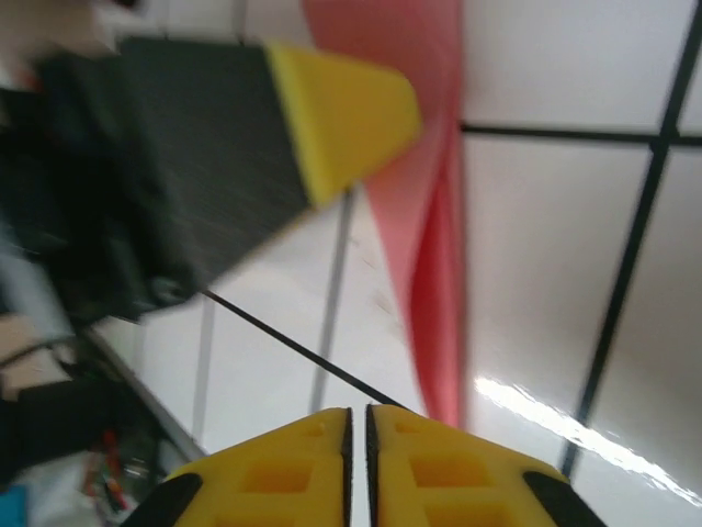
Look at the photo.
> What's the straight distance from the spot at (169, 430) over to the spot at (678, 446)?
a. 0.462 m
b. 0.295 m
b
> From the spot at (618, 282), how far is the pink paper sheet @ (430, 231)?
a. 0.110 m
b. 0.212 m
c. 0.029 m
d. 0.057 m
d
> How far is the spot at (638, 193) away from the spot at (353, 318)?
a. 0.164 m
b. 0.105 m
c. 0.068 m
b
